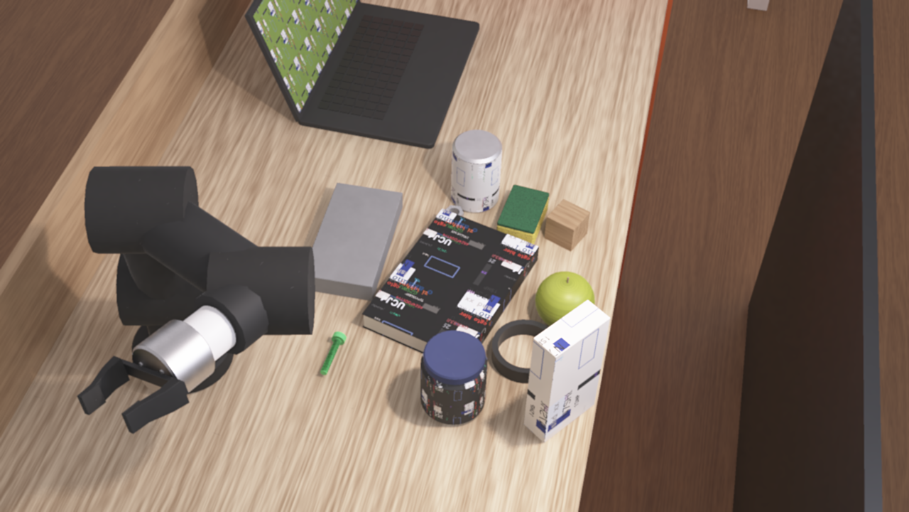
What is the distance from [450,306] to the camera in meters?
1.683

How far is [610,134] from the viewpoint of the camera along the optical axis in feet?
6.485

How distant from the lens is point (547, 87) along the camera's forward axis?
205.4 cm

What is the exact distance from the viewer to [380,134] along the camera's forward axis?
194.6 cm

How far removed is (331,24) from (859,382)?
106.4cm

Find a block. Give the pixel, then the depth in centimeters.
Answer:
[567, 225], 177.0 centimeters

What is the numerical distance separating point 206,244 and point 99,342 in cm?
40.6

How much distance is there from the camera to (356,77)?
204.0 cm

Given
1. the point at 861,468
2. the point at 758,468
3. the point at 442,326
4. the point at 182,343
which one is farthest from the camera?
the point at 758,468

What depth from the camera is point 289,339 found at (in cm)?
167.4

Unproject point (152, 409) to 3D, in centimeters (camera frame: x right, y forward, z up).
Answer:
(-30.2, 120.9, -15.4)

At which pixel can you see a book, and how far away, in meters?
(451, 282), 1.713 meters

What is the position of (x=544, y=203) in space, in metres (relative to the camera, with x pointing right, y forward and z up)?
(0.135, 1.814, 0.078)

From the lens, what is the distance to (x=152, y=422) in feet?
5.170

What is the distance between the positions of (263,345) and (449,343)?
285 mm

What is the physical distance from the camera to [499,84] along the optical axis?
6.751ft

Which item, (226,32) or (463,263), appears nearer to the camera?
(463,263)

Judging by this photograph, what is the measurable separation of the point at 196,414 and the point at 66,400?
175 mm

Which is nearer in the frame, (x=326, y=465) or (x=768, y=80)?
(x=326, y=465)
